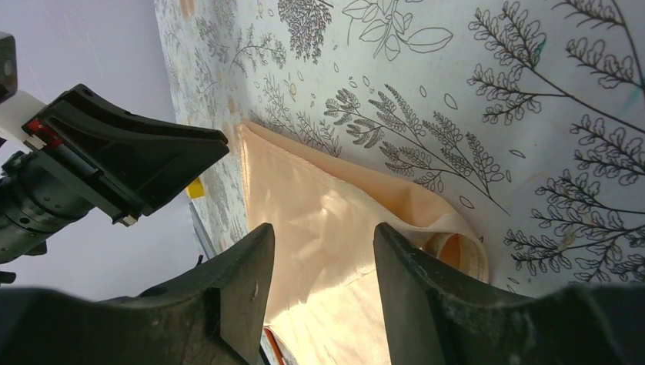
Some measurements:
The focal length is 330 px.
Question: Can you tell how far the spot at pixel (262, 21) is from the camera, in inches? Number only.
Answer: 9.1

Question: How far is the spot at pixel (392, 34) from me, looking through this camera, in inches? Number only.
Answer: 5.2

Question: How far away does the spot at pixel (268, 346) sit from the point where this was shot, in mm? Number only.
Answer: 479

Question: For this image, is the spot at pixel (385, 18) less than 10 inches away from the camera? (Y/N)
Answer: Y.

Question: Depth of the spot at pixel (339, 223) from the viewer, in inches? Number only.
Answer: 7.8

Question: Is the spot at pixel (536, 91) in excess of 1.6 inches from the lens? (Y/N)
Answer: Y.

